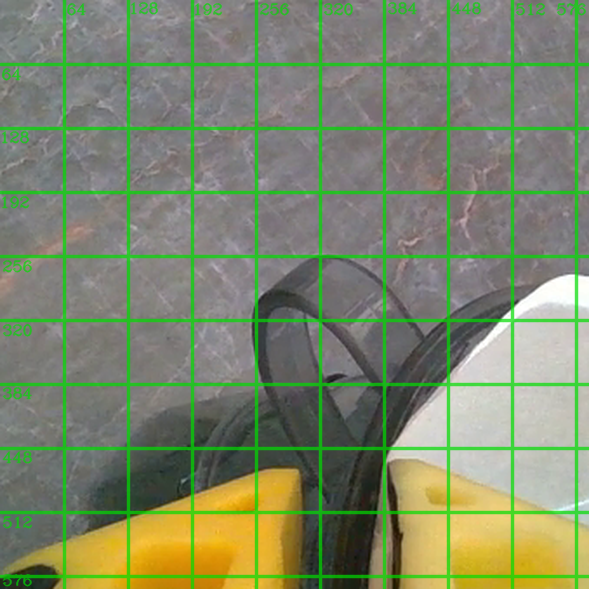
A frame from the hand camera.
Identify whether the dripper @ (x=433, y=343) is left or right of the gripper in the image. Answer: Pretty sure it's right.
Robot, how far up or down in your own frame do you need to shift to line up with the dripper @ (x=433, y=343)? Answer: Nudge it 1.0 centimeters up.
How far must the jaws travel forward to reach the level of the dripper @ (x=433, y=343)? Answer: 2.4 centimeters forward.
